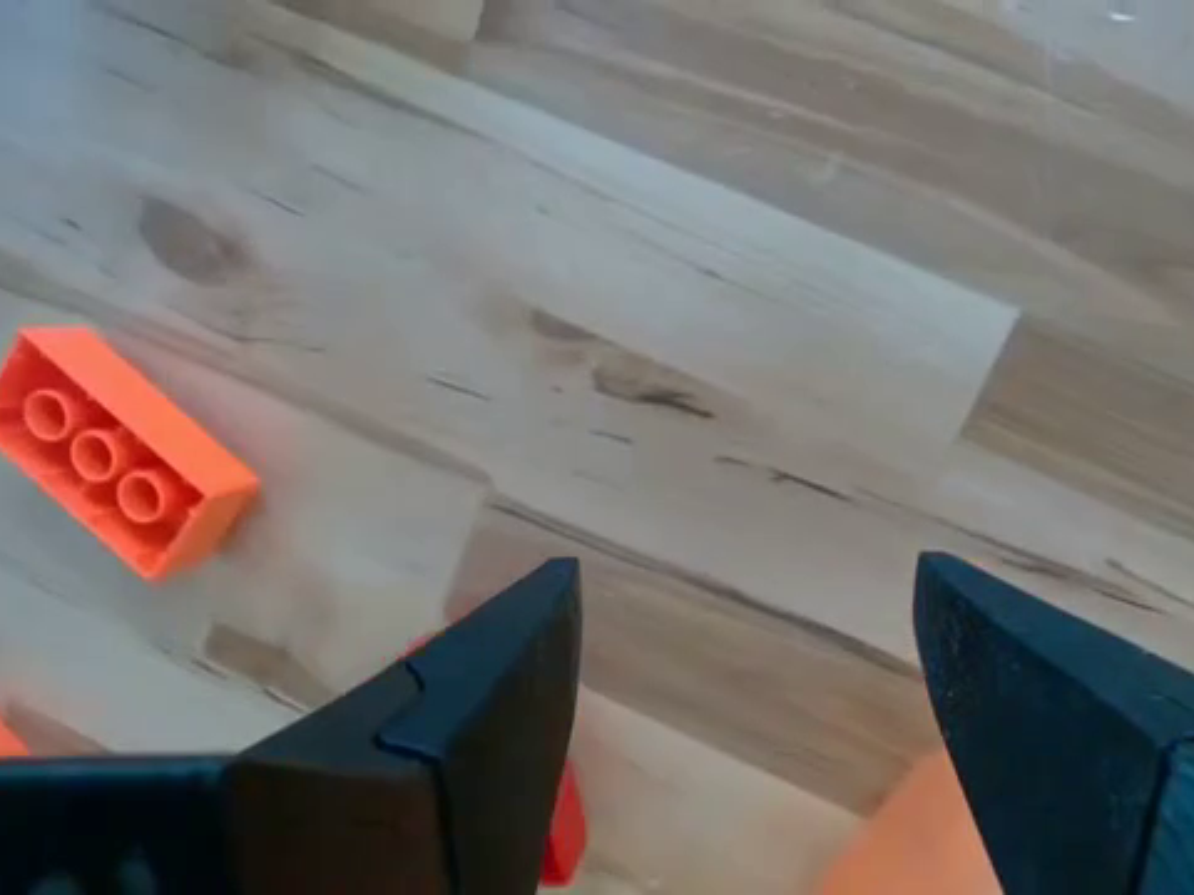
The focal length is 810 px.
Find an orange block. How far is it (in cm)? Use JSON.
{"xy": [75, 418], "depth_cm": 20.4}
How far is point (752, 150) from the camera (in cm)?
18.8
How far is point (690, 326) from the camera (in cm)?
19.7
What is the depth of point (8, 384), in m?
0.205
